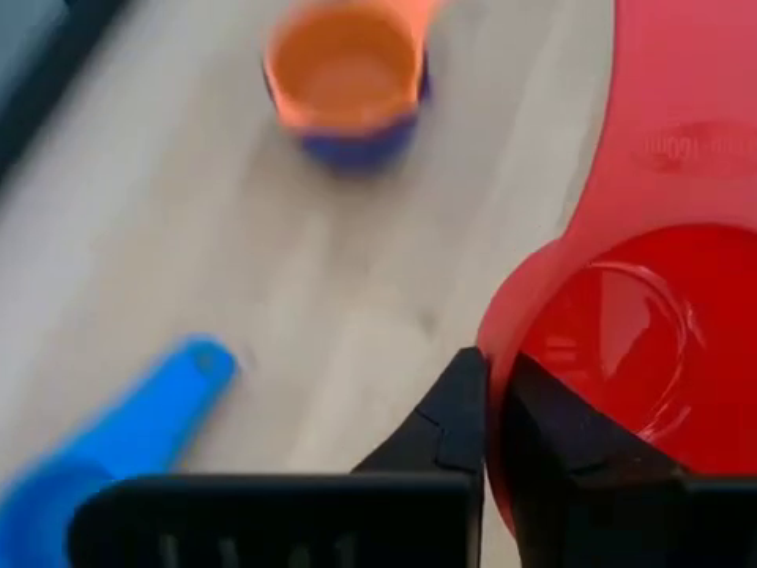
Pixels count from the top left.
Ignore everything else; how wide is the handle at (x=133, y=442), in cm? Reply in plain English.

From the image, the width of the handle at (x=133, y=442) is estimated at 3.8 cm.

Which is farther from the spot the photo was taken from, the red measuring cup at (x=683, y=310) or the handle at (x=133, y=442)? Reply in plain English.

Of the pair the red measuring cup at (x=683, y=310) and the handle at (x=133, y=442), the one farther out is the handle.

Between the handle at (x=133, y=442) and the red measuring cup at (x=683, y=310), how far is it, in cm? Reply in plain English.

The distance separating the red measuring cup at (x=683, y=310) and the handle at (x=133, y=442) is roughly 24.4 cm.

